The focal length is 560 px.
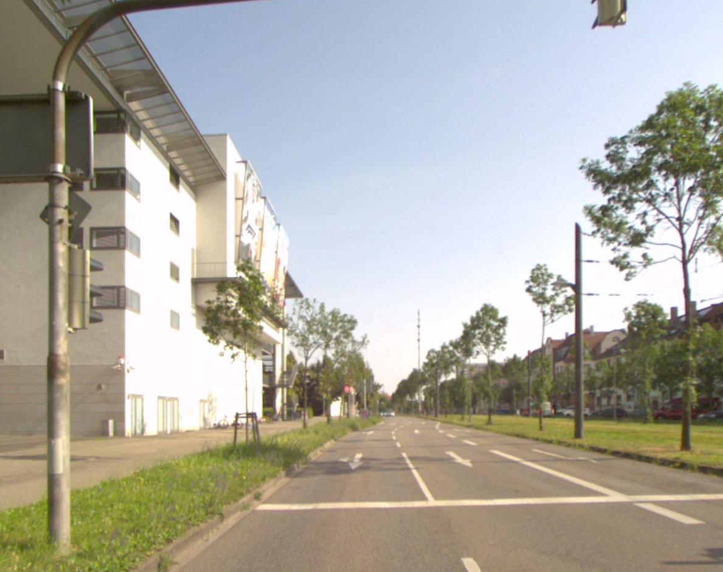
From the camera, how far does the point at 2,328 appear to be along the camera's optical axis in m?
27.5

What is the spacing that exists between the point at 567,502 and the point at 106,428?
2328 cm

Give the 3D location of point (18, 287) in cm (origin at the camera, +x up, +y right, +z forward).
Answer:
(-15, -1753, 2895)

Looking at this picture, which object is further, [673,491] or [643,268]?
[643,268]

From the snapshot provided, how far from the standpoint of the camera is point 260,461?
13281 mm

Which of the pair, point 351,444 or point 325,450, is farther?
point 351,444

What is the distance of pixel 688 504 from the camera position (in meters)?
8.19

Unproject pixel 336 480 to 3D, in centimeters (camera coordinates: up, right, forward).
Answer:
(-450, -59, 1242)

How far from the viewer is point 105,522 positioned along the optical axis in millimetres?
6510

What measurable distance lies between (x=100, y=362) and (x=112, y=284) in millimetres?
3821

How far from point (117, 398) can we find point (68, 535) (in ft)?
73.9

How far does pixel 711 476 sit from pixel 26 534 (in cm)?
1224

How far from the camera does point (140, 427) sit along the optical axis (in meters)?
27.7

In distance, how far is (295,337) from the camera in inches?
1029

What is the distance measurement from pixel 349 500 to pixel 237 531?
2.72 metres

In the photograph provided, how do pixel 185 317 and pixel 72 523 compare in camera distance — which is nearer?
pixel 72 523

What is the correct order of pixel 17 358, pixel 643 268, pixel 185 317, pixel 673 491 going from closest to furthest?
pixel 673 491 → pixel 643 268 → pixel 17 358 → pixel 185 317

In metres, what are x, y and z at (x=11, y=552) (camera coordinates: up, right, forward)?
(-2.63, -3.52, 5.10)

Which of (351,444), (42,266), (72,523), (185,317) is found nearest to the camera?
(42,266)

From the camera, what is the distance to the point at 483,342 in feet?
129

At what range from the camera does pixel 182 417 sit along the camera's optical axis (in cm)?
3365

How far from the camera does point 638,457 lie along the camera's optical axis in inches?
560

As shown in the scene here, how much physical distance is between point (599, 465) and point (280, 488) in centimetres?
831
